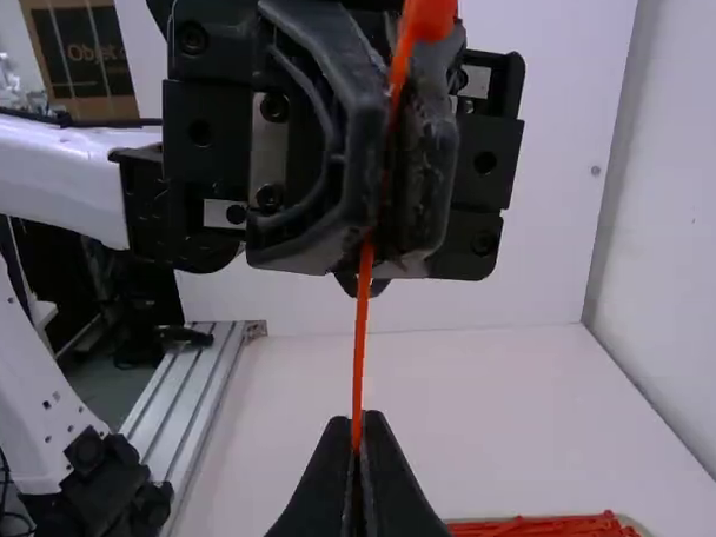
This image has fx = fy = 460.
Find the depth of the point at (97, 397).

~1725 mm

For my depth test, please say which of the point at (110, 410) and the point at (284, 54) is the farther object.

the point at (110, 410)

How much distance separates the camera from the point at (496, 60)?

~136 mm

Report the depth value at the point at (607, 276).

~847 mm

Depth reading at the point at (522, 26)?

~692 mm

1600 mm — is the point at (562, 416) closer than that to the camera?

yes

